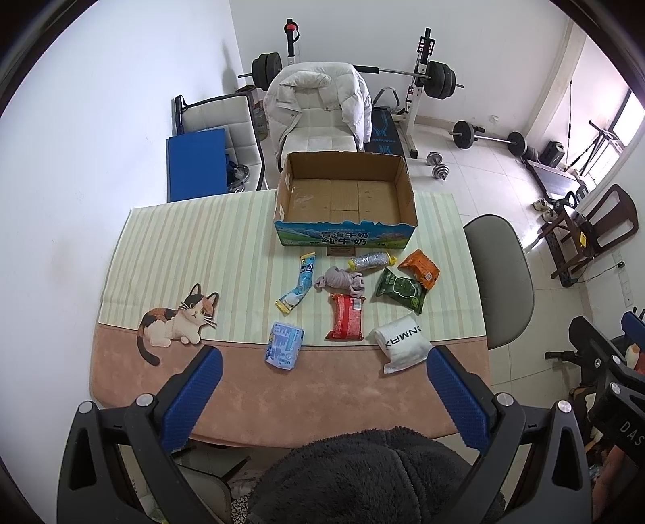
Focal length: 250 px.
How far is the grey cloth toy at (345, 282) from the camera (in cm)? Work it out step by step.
Physical span ≈ 10.1 cm
Edge pixels: (322, 276), (365, 287)
Apparent span = √((365 - 322)² + (287 - 276)²) = 44 px
Depth = focal length × physical span / apparent span = 250 × 10.1 / 44 = 57.4 cm
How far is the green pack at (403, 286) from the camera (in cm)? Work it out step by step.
Physical span ≈ 6.0 cm
Edge pixels: (397, 301), (407, 278)
Apparent span = √((407 - 397)² + (301 - 278)²) = 25 px
Depth = focal length × physical span / apparent span = 250 × 6.0 / 25 = 60.0 cm
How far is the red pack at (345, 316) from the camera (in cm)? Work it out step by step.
Physical span ≈ 9.8 cm
Edge pixels: (344, 339), (346, 295)
Apparent span = √((346 - 344)² + (339 - 295)²) = 44 px
Depth = focal length × physical span / apparent span = 250 × 9.8 / 44 = 55.7 cm
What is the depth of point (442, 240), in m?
0.642
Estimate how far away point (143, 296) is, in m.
0.587
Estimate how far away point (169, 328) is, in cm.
55.2
